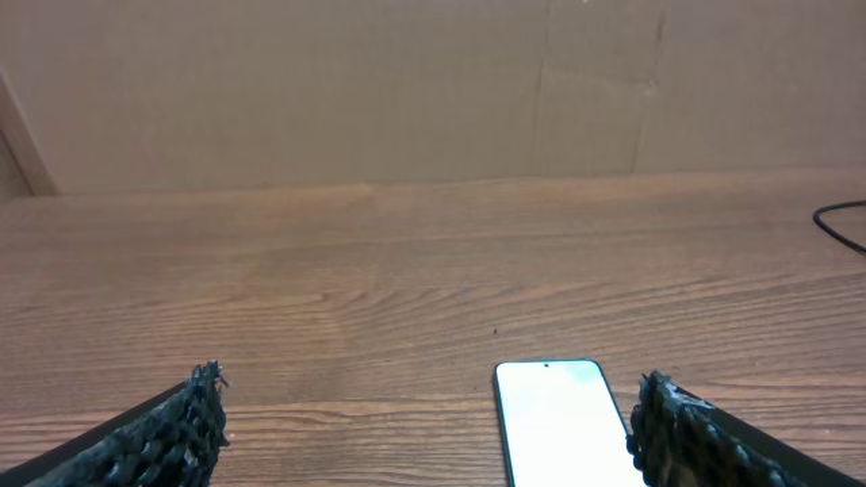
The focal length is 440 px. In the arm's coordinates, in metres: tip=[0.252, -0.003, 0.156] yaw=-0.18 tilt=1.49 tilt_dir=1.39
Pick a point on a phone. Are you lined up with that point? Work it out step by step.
Phone: at (563, 428)
Spot straight below the gripper: below the image
Offset right in the image ≈ 0.079 m
Offset up in the image ≈ 0.109 m
Image right, in the arm's axes = (cos(yaw), sin(yaw)) = (cos(-0.18), sin(-0.18)) = (0.984, -0.179)
Image up, in the arm's axes = (-sin(yaw), cos(yaw)) = (0.179, 0.984)
Move = offset right × image right + offset up × image up = 0.079 × (0.984, -0.179) + 0.109 × (0.179, 0.984) = (0.097, 0.093) m
New position = tip + move = (0.252, -0.003) + (0.097, 0.093) = (0.349, 0.090) m
Distance to move = √(0.097² + 0.093²) = 0.134 m
Lined up (within 0.02 m)? 0.134 ≥ 0.02, so no
